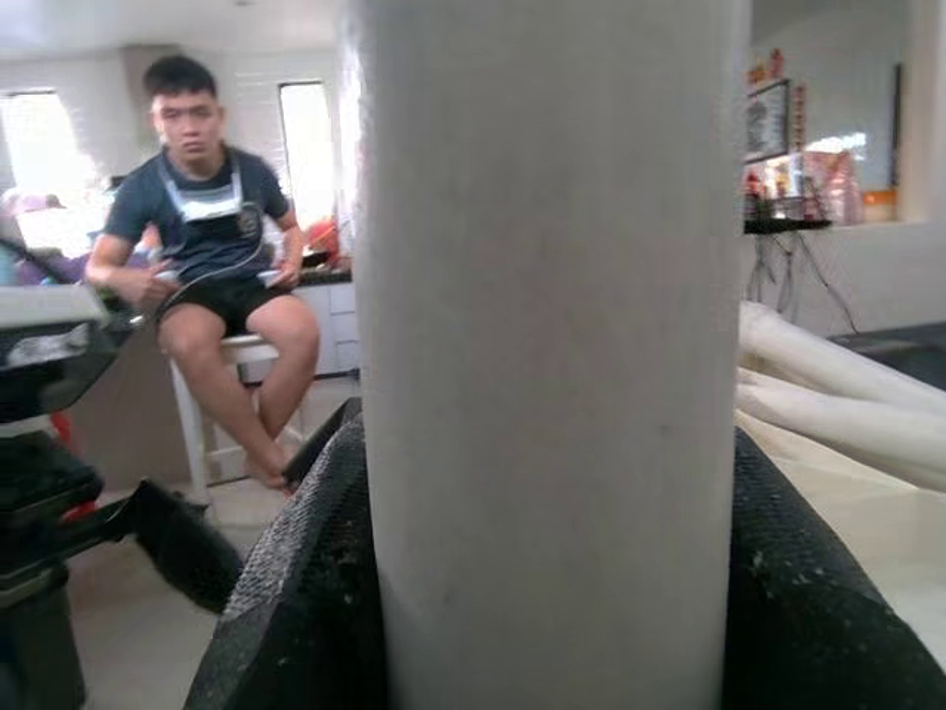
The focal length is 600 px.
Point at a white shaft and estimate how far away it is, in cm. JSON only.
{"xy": [547, 147], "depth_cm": 5.2}
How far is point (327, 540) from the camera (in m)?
0.061
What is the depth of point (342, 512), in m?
0.064
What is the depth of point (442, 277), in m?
0.054
